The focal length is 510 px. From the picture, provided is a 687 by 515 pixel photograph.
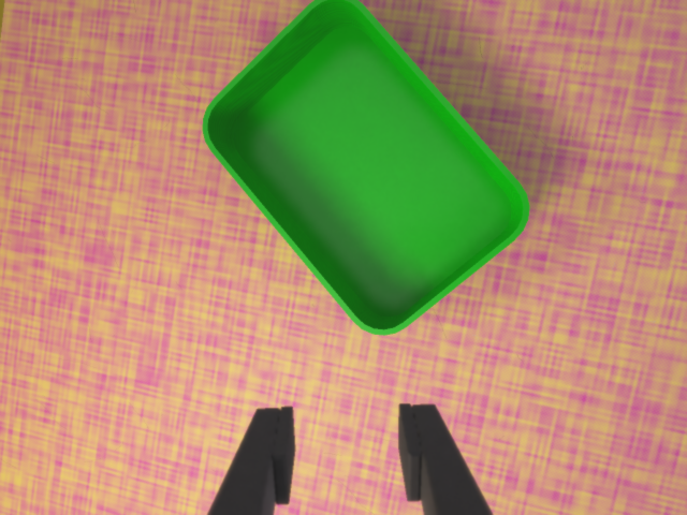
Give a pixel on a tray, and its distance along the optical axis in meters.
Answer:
(364, 166), 0.369 meters

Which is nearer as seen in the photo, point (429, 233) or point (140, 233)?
point (429, 233)

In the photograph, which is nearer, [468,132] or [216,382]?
[468,132]

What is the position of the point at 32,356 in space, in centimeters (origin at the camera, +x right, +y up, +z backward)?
(-26.2, -8.4, -43.1)

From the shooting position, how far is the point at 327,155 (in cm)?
37.3

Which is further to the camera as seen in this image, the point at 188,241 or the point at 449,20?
the point at 188,241

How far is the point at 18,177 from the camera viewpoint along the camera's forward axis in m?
0.421

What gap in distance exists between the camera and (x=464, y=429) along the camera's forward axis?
0.373m

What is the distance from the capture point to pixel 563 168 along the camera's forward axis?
1.147 feet

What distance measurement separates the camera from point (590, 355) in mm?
355

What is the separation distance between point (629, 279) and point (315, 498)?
28.0 centimetres

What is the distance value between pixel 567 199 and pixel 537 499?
0.706ft

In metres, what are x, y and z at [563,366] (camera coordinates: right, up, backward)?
(0.154, -0.076, -0.358)

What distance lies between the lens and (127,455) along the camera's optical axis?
0.422m

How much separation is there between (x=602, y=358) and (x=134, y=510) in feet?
1.264

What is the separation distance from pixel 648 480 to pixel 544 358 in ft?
0.355

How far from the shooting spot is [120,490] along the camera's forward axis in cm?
42.5

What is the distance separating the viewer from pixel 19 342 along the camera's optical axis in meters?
0.432
